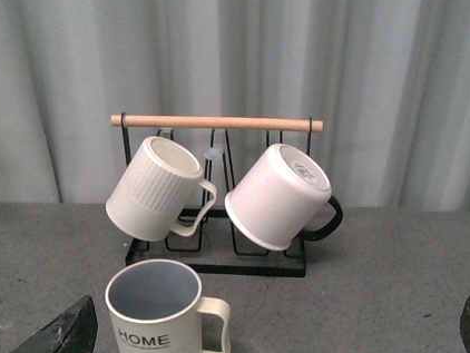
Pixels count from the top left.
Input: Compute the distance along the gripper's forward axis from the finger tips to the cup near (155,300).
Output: Around 0.261 meters forward.
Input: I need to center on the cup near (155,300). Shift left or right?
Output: Left.
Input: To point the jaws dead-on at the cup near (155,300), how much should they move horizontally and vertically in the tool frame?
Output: You'd move 0.087 meters left and 0.232 meters down.
